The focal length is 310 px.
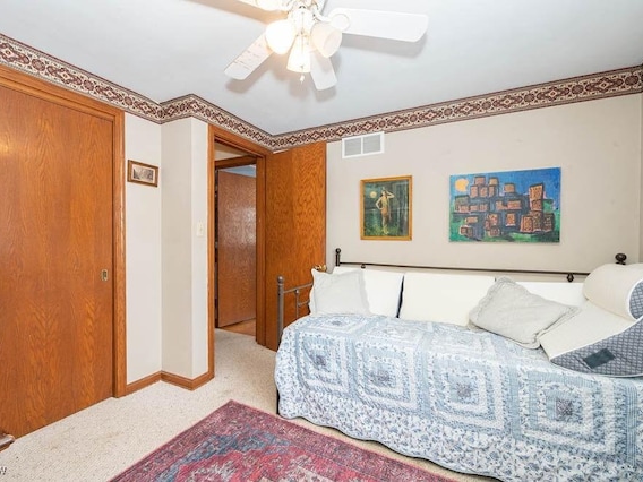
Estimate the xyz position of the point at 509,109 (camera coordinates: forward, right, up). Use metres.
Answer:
(2.49, 1.48, 1.04)

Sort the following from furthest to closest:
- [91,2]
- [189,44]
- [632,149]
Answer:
1. [632,149]
2. [189,44]
3. [91,2]

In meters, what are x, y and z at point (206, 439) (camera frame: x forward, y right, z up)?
(1.82, -0.70, -1.21)

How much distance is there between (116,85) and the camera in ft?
7.35

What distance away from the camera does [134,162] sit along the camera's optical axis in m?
2.37

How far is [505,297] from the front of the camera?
6.84 ft

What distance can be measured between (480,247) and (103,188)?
9.90 ft

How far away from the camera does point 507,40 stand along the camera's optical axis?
1.83 meters

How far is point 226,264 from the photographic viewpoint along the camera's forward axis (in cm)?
435

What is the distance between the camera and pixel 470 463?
1.61 meters

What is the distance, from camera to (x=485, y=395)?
5.17ft

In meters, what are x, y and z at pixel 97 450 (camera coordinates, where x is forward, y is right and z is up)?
(1.70, -1.30, -1.22)

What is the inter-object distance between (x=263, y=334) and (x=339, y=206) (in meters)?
1.70

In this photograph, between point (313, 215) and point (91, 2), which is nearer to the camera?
point (91, 2)

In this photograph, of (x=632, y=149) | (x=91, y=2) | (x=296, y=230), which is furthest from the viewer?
(x=296, y=230)

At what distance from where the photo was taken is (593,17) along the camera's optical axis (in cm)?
167

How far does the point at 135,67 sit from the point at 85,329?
188 centimetres

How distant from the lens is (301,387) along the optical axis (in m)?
2.03

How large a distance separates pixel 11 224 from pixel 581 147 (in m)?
3.86

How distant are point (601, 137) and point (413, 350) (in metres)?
2.07

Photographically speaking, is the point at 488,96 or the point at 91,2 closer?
the point at 91,2

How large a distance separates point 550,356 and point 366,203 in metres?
1.86

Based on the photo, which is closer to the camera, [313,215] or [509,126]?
[509,126]
